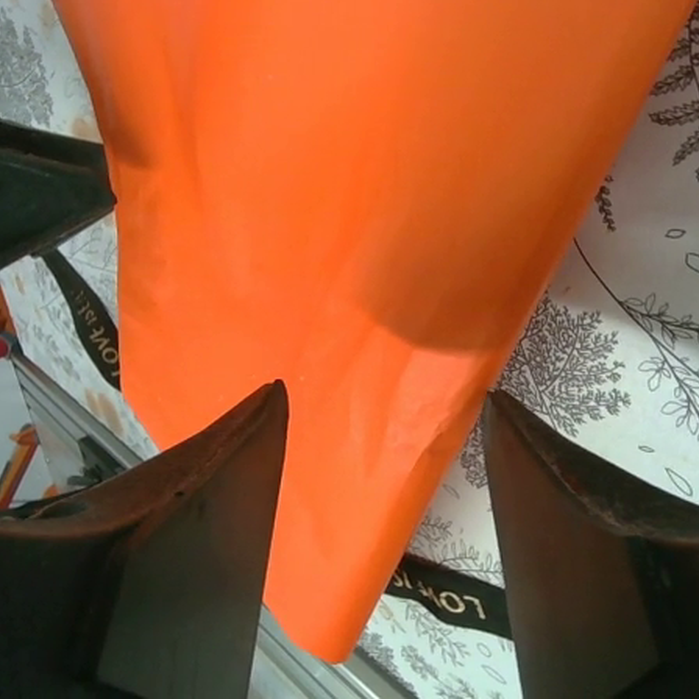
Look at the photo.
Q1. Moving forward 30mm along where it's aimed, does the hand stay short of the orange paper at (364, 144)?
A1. Yes

